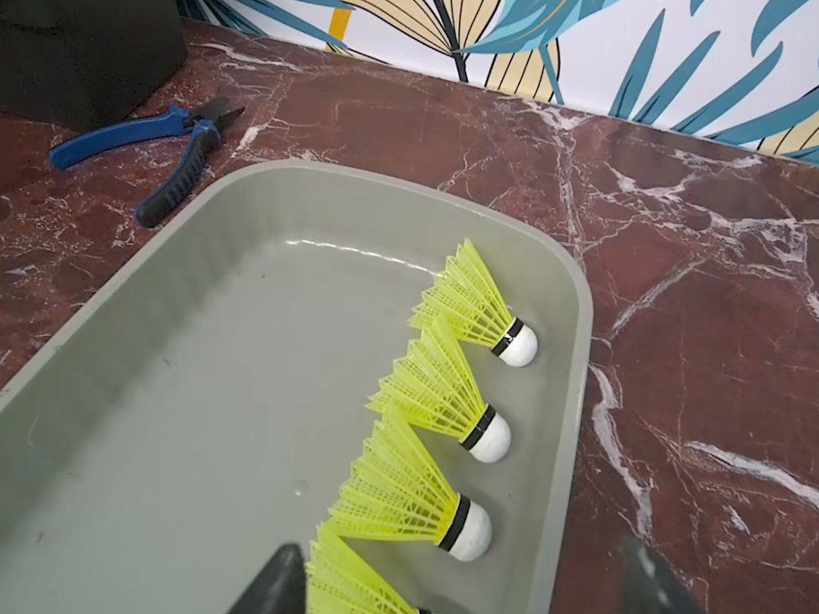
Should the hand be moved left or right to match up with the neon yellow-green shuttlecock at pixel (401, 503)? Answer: left
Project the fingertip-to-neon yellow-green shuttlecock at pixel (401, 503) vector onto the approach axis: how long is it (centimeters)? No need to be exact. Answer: 12 centimeters
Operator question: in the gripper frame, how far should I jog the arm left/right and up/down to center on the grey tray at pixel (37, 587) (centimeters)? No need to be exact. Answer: left: 20 centimeters; down: 15 centimeters
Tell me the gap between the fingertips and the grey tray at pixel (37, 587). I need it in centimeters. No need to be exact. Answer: 27 centimeters
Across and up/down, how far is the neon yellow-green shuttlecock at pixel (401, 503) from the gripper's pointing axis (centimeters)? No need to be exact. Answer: left: 3 centimeters; down: 12 centimeters
